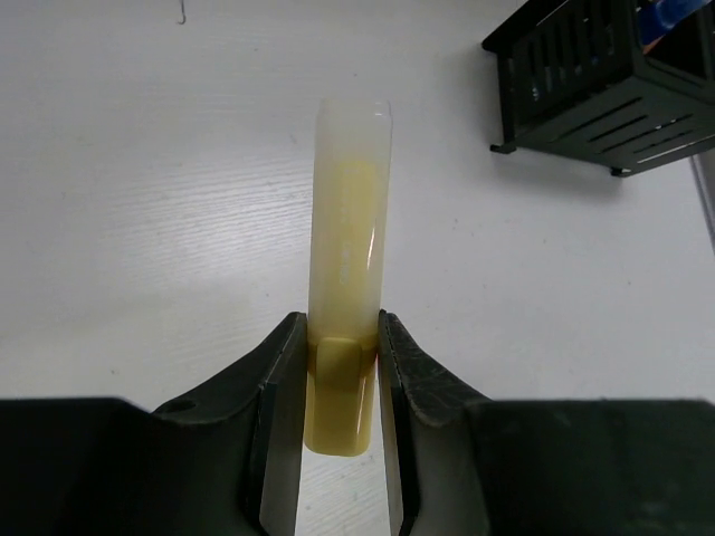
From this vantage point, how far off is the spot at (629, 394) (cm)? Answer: ~42.6 cm.
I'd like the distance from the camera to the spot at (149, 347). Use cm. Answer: ~24.8 cm.
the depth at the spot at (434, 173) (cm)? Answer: ~35.4 cm.
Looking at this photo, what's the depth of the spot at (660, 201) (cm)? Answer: ~49.3 cm.
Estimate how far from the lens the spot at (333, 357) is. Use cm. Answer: ~13.7 cm.
